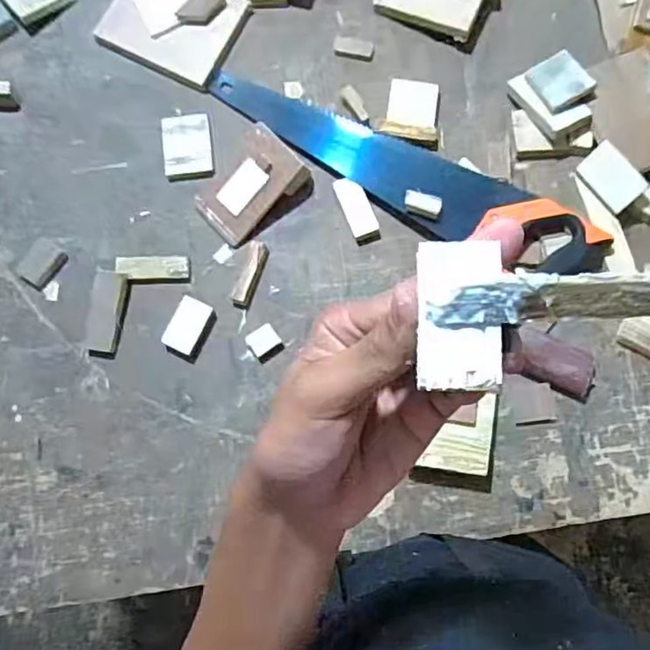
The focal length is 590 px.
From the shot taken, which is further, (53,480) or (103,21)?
(103,21)

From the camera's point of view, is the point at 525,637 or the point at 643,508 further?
the point at 643,508

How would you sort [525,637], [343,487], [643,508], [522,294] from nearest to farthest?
[522,294], [343,487], [525,637], [643,508]

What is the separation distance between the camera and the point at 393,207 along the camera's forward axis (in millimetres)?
756

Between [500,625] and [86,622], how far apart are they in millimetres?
1463

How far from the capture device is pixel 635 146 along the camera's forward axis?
0.747 meters

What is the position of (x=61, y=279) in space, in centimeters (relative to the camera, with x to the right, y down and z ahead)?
(-32.2, -5.1, 76.9)

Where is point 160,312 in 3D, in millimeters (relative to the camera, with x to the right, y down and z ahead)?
(-197, -11, 742)

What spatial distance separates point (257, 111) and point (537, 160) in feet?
1.186

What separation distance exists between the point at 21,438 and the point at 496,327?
0.686 meters

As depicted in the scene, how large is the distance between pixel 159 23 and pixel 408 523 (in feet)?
2.308

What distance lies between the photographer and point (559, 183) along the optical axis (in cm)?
75.3

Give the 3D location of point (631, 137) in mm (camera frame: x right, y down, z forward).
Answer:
(387, -233, 749)

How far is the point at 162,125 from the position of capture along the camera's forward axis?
0.801 m

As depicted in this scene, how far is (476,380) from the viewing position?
0.193 metres

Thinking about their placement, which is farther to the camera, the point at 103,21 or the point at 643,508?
the point at 103,21

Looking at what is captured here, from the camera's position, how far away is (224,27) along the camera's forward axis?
827 mm

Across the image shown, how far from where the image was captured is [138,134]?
2.637 ft

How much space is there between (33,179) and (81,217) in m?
0.082

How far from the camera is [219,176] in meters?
0.775

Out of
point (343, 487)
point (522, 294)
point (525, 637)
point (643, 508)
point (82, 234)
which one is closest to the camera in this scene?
point (522, 294)

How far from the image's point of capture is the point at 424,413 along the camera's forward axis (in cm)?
25.7

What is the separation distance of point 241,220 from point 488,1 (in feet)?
1.432
